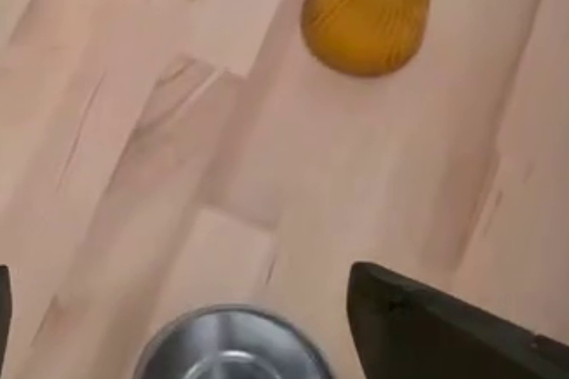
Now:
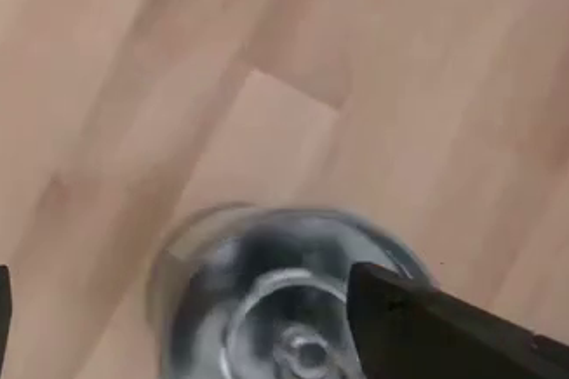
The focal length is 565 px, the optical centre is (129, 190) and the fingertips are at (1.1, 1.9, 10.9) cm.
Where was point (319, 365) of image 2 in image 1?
out of view
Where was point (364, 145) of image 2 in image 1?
[297, 258]
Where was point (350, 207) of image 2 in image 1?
[288, 310]
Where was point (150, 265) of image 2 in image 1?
[133, 369]
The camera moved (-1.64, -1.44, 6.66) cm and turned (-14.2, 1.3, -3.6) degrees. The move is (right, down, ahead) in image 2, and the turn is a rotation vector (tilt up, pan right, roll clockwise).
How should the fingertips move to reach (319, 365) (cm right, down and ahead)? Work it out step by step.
In image 1: out of view, so can't triangulate
Estimated depth ≈ 14.3 cm
Right of the camera = (x − centre x) × depth / focal length = (319 − 129) × 14.3 / 565 = 4.8 cm
Down from the camera = (y − centre y) × depth / focal length = (365 − 190) × 14.3 / 565 = 4.4 cm
From the fingertips = (right, down, depth) − fingertips = (4.8, 4.4, 14.3) − (1.1, 1.9, 10.9) = (3.7, 2.5, 3.4) cm
Would the fingertips close on that exact spot? no
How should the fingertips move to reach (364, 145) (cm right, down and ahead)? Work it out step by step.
In image 1: (297, 258)
Lens distortion: small
With the camera's turn undone = (297, 258) rotated by (14.2, -1.3, 3.6) degrees = (283, 127)
Shift in x = 283 − 364 = -81 px
Pixels from centre = 283 − 129 = 154 px
Depth = (focal length × move right − pixels from centre × move ahead) / shift = (565 × (-1.64) − 154 × 6.66) / (-81) = (-926.6 − 1025.64) / (-81) = -1952.24 / (-81) = 24.1 cm
Right of the camera = (x − centre x) × depth / focal length = (364 − 129) × 24.1 / 565 = 10.0 cm
Down from the camera = (y − centre y) × depth / focal length = (145 − 190) × 24.1 / 565 = -1.9 cm
From the fingertips = (right, down, depth) − fingertips = (10.0, -1.9, 24.1) − (1.1, 1.9, 10.9) = (8.9, -3.8, 13.2) cm
Would the fingertips close on that exact spot? no
